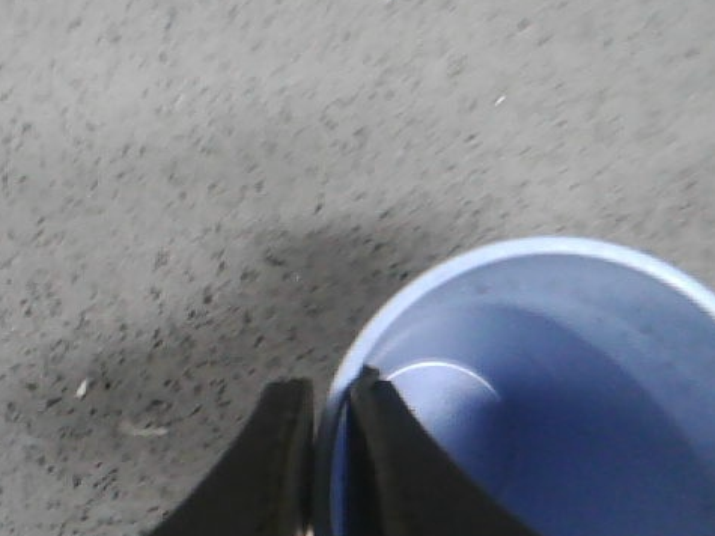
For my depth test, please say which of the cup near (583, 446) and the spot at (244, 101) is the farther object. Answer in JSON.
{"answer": "spot at (244, 101)"}
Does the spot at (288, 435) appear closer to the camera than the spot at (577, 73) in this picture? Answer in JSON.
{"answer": true}
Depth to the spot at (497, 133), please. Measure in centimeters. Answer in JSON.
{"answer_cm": 25}
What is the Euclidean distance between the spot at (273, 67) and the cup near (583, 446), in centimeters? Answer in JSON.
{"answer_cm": 15}
